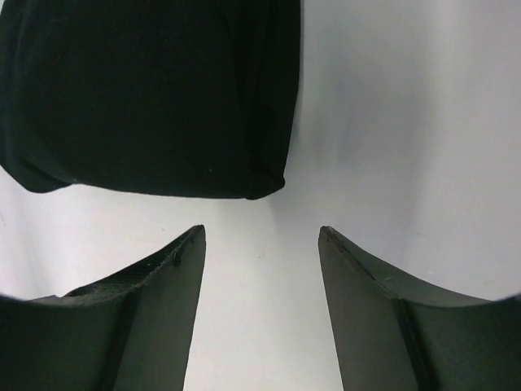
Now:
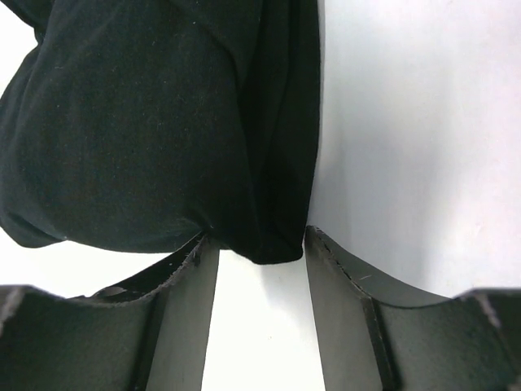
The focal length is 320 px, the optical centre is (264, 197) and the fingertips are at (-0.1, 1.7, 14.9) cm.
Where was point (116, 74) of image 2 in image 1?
[115, 29]
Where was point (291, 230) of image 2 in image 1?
[273, 160]
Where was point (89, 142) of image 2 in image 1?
[95, 93]
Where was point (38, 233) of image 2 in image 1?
[46, 178]
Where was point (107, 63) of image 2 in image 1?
[104, 19]
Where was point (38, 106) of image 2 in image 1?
[38, 58]
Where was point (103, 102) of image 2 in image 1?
[105, 56]
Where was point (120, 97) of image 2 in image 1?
[121, 51]
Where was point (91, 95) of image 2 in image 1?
[92, 49]
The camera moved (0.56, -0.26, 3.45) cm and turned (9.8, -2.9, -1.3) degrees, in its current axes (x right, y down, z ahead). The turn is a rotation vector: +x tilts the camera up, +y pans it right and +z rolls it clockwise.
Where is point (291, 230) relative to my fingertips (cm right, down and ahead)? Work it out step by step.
Same point in image 1: (273, 160)
Lens distortion: too large to triangulate
Estimated depth ≈ 14.3 cm
Right of the camera = (x - centre x) · depth / focal length = (291 - 264) · 14.3 / 320 = 1.2 cm
Down from the camera = (y - centre y) · depth / focal length = (230 - 197) · 14.3 / 320 = 1.5 cm
Offset = (right, down, depth) - fingertips = (1.2, 1.5, 14.3) - (-0.1, 1.7, 14.9) = (1.3, -0.2, -0.6) cm
Would closing now pinch that exact spot? yes
